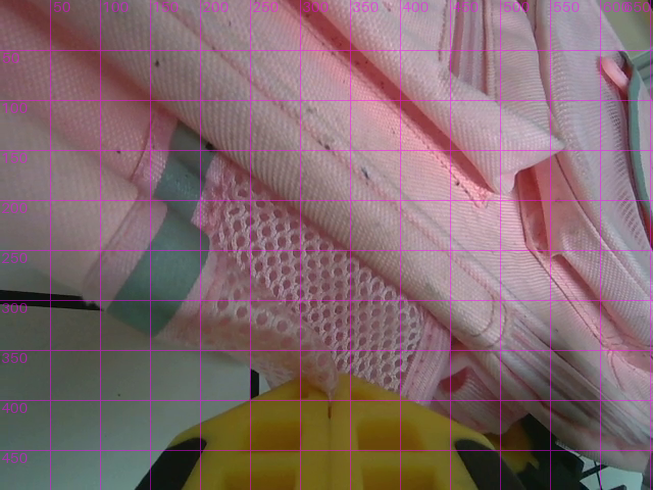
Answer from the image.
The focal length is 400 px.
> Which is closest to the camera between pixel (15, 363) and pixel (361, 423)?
Pixel (361, 423)
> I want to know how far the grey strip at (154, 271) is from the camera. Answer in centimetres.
6.6cm
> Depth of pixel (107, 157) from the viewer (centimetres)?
6.9cm
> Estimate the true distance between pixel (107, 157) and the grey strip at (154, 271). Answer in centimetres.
2.2cm
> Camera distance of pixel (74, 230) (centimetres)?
6.1cm
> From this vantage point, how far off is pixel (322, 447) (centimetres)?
6.2cm
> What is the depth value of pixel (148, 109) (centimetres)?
7.1cm
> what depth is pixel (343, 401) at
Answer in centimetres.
7.7cm
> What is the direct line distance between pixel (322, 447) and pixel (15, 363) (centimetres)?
9.8cm
